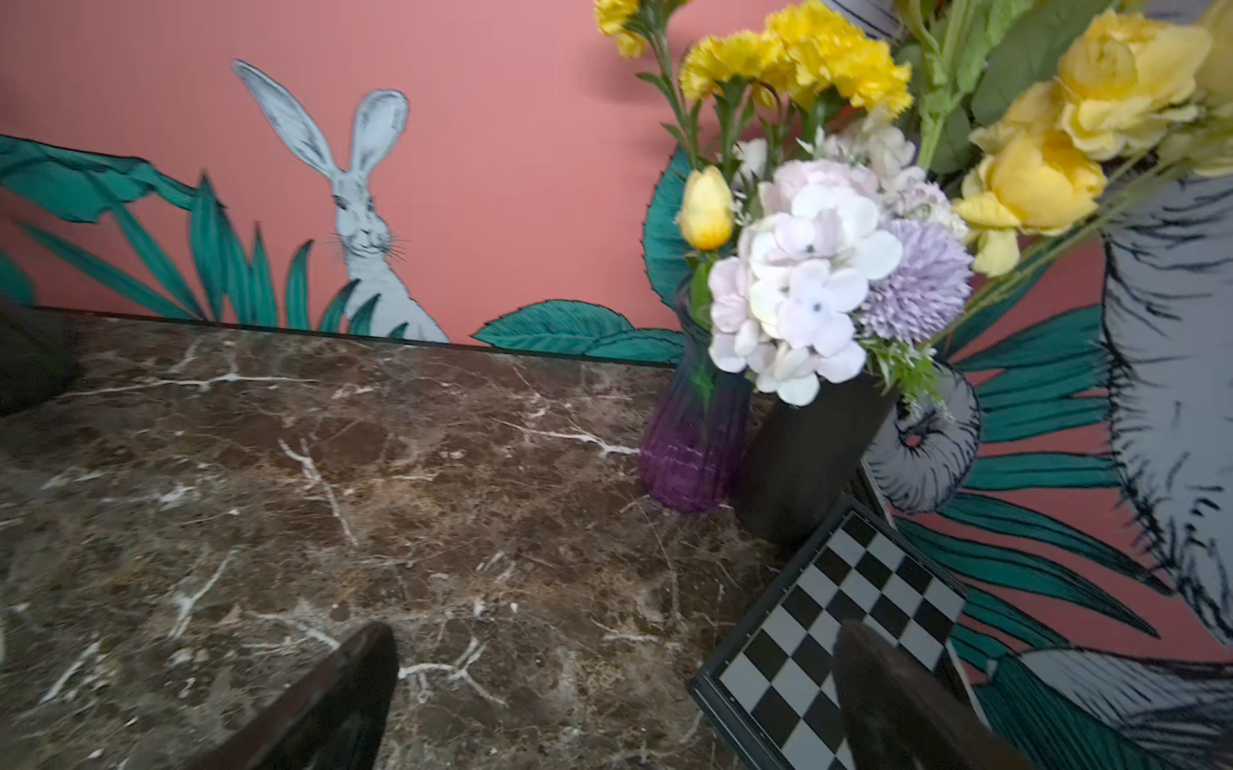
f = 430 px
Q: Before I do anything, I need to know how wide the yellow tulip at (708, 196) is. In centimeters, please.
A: Somewhere near 3.0 centimeters.
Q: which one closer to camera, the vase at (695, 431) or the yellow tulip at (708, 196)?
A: The yellow tulip, I think.
